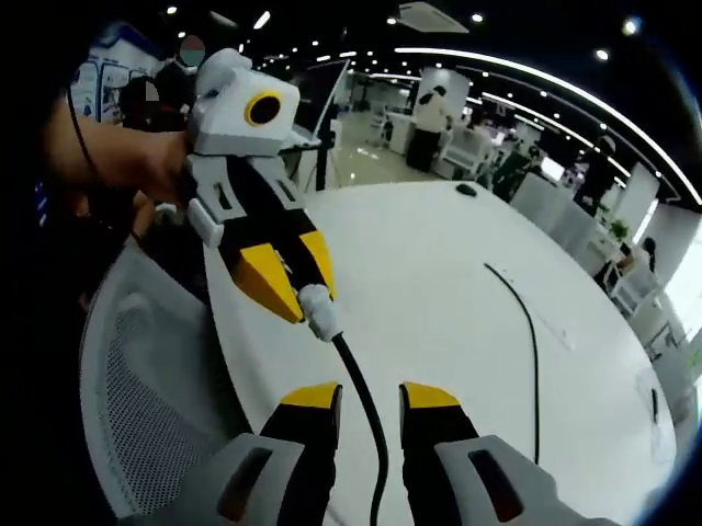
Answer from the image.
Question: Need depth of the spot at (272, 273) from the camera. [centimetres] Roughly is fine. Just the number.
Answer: 11

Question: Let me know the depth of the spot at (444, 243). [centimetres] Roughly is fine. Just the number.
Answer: 54

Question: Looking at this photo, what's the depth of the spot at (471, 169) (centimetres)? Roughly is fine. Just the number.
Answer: 248

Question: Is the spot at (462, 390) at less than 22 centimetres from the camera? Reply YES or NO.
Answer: NO.

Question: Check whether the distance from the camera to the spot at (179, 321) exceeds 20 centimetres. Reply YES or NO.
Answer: YES.

